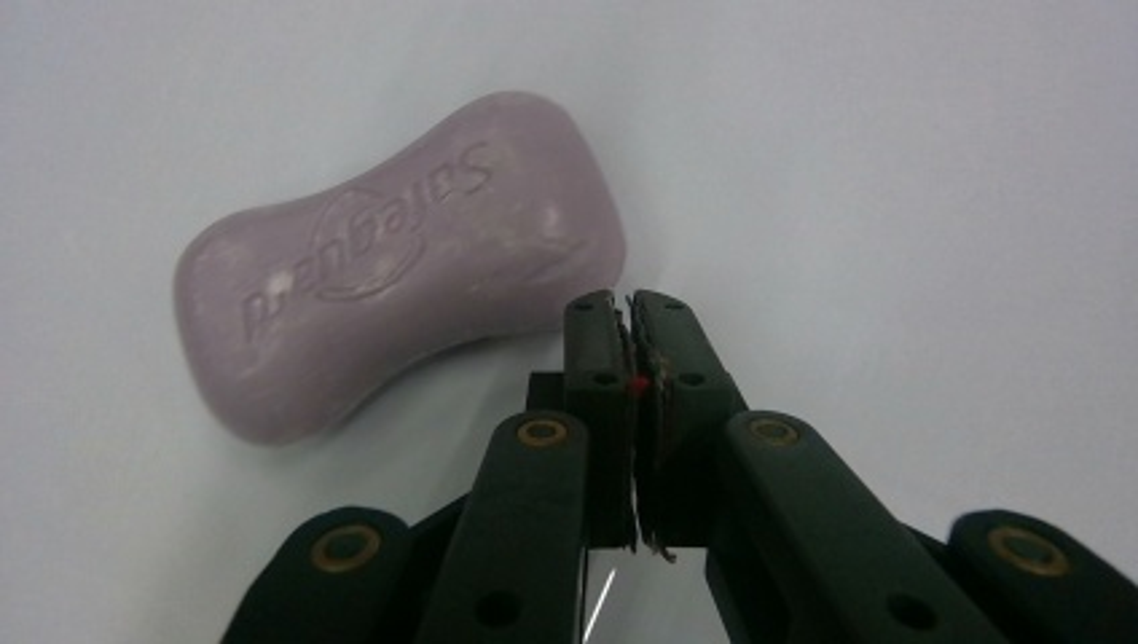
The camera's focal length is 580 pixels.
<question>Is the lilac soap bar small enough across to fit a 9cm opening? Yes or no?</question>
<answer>Yes</answer>
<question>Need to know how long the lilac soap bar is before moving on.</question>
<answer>About 9.0cm</answer>
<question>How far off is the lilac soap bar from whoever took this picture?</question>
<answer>About 11.1cm</answer>
